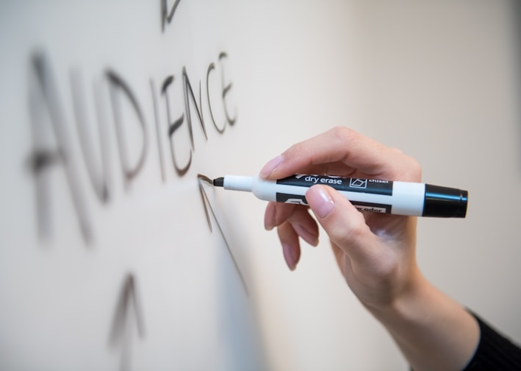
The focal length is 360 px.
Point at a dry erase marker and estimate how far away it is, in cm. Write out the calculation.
Pixel: (358, 194)
Opposite edges: (213, 181), (466, 201)
Size in pixels = sqrt((466 - 213)**2 + (201 - 181)**2) = 254 px
Real size ~ 12.1 cm
Depth = focal length * real size / size in pixels = 360 * 12.1 / 254 = 17.1 cm
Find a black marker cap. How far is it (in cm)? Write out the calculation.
Pixel: (444, 202)
Opposite edges: (425, 200), (466, 204)
Size in pixels = sqrt((466 - 425)**2 + (204 - 200)**2) = 41 px
Real size ~ 2.0 cm
Depth = focal length * real size / size in pixels = 360 * 2.0 / 41 = 17.6 cm
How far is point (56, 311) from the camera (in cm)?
11.1
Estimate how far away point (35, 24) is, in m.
0.108
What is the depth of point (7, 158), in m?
0.102
